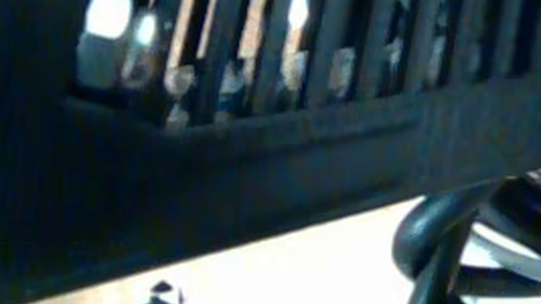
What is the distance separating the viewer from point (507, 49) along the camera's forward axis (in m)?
0.063

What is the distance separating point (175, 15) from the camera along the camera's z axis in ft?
0.160

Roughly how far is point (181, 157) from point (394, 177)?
20 millimetres

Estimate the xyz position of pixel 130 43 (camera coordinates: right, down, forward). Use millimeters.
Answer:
(-10, -8, 46)

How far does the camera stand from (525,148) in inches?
2.57

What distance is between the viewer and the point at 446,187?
0.203 ft

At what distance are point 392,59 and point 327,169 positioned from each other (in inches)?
0.50

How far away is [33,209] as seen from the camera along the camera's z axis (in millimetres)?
43

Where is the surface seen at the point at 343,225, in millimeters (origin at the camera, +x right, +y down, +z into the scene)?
(18, 18, 162)

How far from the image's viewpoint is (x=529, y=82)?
64 millimetres

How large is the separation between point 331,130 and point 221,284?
158 mm

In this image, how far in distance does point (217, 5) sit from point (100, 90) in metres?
0.012

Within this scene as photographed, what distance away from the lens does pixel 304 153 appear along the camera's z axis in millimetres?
54

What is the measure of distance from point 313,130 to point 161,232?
0.049 feet

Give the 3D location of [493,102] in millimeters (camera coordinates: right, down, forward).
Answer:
(22, -5, 63)

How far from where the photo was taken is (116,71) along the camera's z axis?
46 millimetres

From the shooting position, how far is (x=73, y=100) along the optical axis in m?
0.044
